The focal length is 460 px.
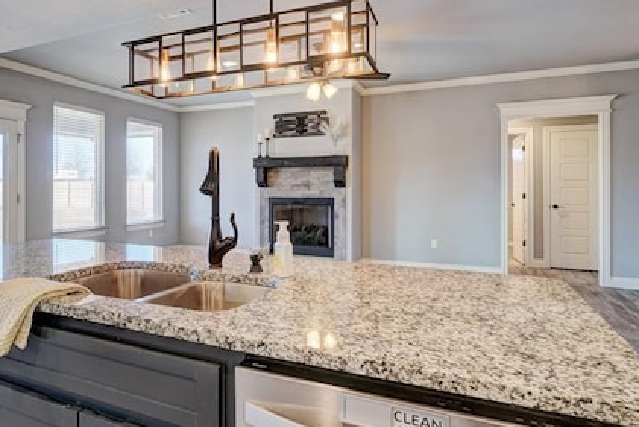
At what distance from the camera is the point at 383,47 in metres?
4.56

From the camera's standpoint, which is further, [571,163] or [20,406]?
[571,163]

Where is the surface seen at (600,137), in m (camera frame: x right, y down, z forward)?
(3.17, -0.89, 5.68)

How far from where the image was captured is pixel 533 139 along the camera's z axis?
289 inches

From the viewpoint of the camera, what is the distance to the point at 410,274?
184cm

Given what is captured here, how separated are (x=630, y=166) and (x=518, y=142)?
8.39ft

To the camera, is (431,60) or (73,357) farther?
(431,60)

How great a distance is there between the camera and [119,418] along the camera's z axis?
1.19m

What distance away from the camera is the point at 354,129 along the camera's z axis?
5959 millimetres

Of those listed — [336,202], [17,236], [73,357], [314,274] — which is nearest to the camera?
[73,357]

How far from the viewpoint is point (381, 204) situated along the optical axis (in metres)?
6.43

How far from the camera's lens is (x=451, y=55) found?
495 centimetres

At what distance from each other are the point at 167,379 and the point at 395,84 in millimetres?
5641

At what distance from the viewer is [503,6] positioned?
12.0 ft

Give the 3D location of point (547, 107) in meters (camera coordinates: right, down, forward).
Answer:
(2.63, -1.26, 5.72)

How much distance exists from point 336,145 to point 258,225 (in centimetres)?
155

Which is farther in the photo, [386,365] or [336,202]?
[336,202]

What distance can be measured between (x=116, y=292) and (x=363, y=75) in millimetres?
1469

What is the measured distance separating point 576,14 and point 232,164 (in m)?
4.77

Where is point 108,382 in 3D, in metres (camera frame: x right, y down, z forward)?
(-0.57, 0.45, 1.18)

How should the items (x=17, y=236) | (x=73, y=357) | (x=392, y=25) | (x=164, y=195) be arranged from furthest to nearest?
(x=164, y=195) → (x=17, y=236) → (x=392, y=25) → (x=73, y=357)

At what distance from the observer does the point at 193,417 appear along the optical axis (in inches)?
42.5

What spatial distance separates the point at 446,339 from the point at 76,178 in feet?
18.7
